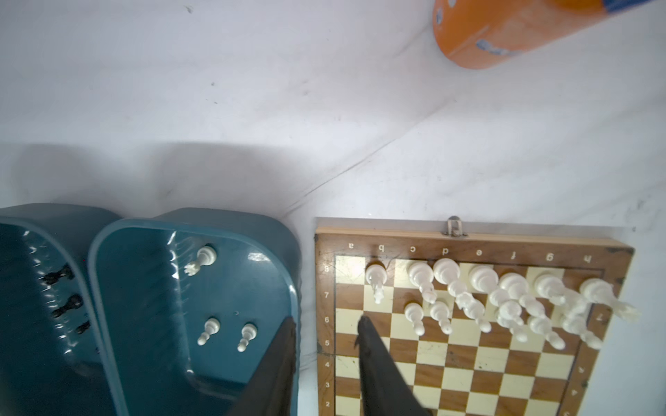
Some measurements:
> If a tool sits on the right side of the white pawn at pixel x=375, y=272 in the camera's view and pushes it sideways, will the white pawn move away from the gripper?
No.
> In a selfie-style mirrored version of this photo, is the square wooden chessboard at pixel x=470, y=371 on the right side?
No.
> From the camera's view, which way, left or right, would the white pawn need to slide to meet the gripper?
Left.
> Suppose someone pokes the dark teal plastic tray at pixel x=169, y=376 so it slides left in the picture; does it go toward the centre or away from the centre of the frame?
Away from the centre.
